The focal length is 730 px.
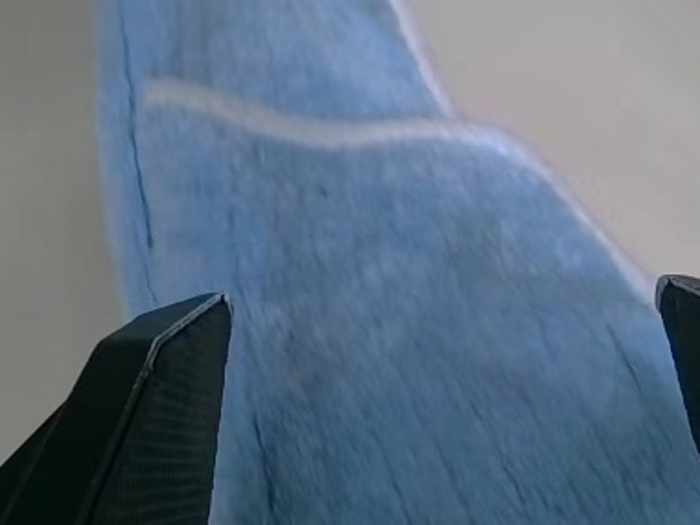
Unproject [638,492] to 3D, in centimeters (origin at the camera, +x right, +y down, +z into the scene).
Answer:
(4.2, 3.3, 10.3)

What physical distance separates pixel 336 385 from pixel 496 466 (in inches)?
1.07

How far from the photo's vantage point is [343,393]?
0.113 meters

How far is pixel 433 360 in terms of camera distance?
0.389ft

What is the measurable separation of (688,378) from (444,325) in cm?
4.1

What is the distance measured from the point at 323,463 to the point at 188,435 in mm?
28

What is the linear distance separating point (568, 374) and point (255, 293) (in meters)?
0.054

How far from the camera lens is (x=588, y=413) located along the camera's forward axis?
0.370 feet

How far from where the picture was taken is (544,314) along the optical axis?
0.421 feet

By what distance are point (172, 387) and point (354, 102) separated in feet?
0.343

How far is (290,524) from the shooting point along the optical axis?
0.323ft

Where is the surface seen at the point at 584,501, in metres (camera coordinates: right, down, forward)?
(0.034, 0.034, 0.103)

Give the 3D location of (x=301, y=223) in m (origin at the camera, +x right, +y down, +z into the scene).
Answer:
(-0.009, -0.007, 0.134)

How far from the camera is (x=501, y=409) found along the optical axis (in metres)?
0.113

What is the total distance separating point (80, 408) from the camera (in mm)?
69

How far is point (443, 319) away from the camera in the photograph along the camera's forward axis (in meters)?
0.125

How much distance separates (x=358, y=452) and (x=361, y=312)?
0.026 metres

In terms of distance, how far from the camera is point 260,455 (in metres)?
0.104
